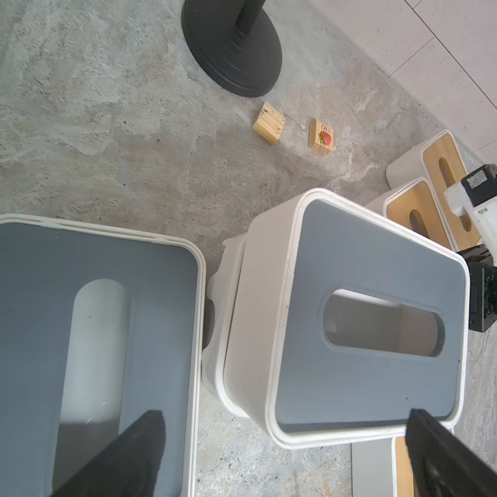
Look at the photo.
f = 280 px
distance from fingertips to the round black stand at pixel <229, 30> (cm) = 34.6
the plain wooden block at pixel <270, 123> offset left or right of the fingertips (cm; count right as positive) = -1.9
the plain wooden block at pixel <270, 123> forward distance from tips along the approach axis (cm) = 27.5
